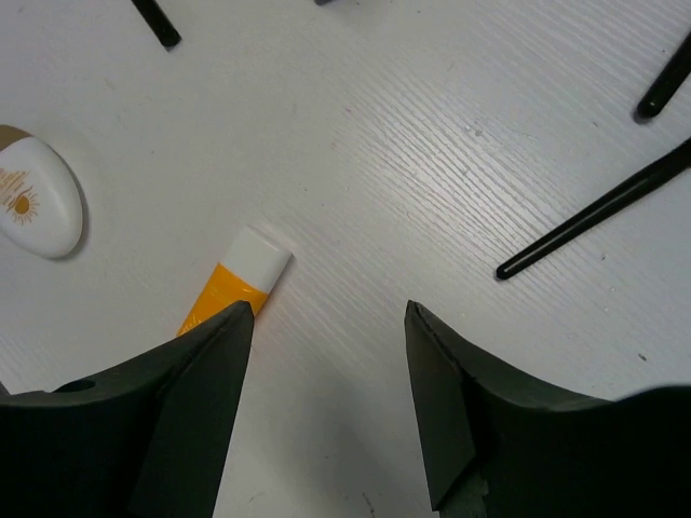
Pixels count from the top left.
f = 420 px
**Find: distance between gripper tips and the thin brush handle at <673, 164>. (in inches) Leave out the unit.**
7.1

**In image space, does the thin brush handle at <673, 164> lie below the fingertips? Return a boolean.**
False

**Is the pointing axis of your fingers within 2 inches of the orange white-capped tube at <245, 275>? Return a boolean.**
False

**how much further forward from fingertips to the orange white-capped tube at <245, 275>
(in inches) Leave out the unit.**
2.5

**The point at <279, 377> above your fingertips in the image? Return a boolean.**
False

